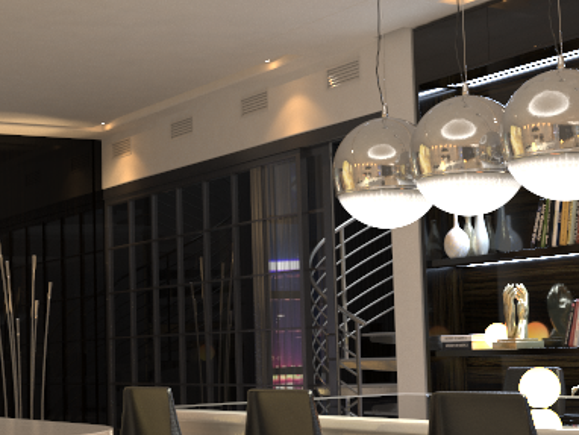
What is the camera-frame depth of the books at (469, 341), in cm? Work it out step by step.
Opposite edges: (439, 343), (492, 343)
Physical span across the line of sight ≈ 26.6 cm
Span in pixels = 492 − 439 = 53 px
Focal length ≈ 1340 px
Depth = focal length × physical span ÷ span in pixels = 1340 × 26.6 ÷ 53 = 672.5 cm
